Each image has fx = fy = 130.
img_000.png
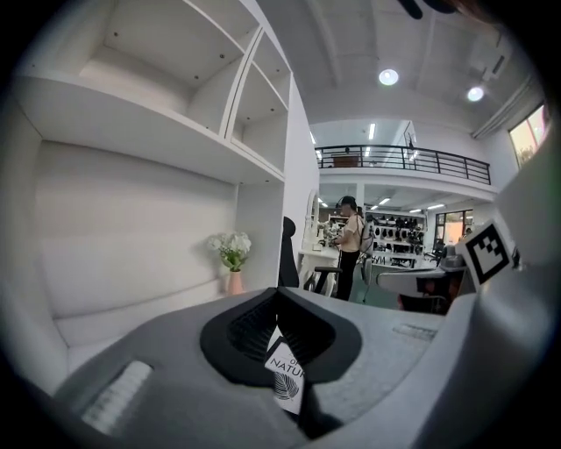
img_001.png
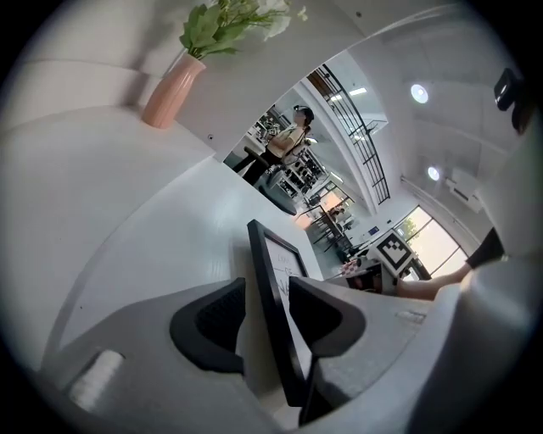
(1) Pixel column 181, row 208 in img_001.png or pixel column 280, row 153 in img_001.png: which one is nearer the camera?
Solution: pixel column 181, row 208 in img_001.png
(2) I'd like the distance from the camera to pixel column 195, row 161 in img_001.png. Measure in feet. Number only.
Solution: 0.6
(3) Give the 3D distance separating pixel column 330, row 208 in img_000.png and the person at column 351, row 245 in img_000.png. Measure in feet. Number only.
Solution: 12.7
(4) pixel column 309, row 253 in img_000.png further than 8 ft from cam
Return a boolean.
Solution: false
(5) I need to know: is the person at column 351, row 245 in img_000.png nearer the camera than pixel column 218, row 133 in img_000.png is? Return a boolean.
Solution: false
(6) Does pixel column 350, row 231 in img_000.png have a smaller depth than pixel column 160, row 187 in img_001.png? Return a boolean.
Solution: false
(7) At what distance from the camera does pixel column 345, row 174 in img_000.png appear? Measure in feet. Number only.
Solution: 12.6
